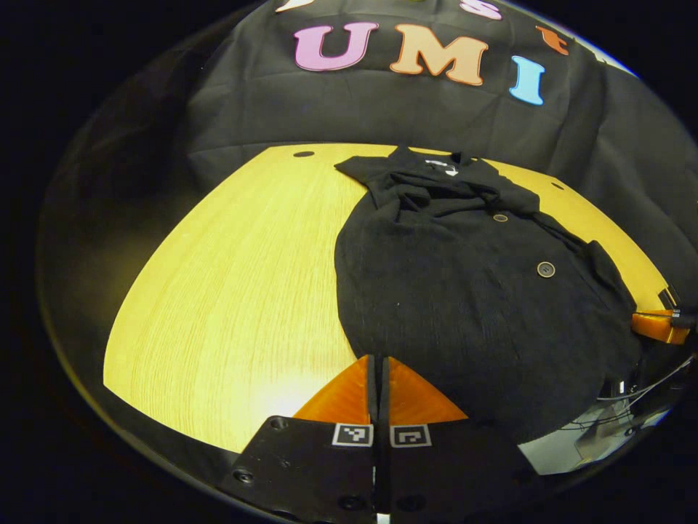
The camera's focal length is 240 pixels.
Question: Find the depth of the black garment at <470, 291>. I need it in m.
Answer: Roughly 0.167 m.

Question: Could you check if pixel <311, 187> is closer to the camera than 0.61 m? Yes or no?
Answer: Yes.

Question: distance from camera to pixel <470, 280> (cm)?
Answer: Roughly 17.5 cm.

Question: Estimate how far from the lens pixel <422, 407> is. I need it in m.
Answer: Roughly 0.078 m.

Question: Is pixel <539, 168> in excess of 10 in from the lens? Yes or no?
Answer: Yes.

